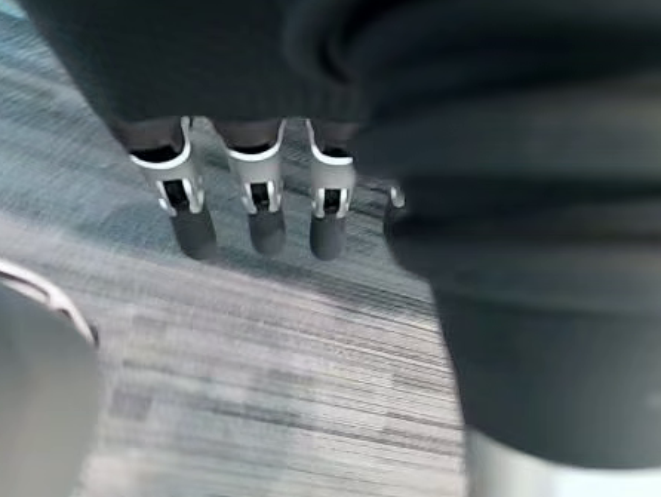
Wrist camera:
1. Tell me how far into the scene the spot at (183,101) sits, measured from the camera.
8.7cm
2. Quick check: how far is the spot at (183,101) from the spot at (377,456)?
57.9cm
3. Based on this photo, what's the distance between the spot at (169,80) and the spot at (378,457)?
58.6cm
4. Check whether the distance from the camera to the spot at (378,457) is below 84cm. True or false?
True
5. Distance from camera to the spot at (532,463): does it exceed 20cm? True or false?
False
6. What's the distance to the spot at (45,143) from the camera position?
48.6cm
